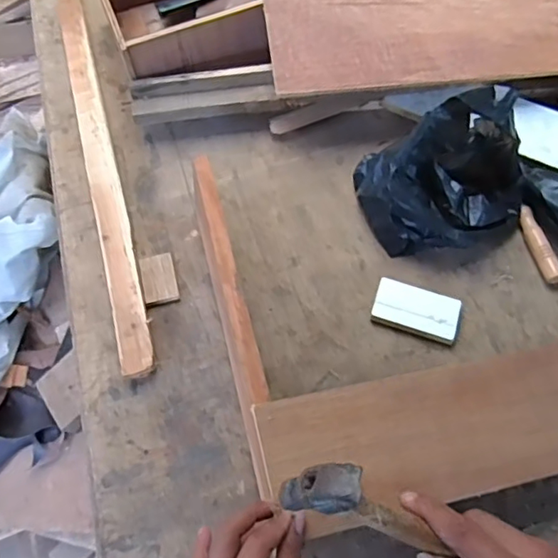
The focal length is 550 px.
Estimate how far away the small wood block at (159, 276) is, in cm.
70.8
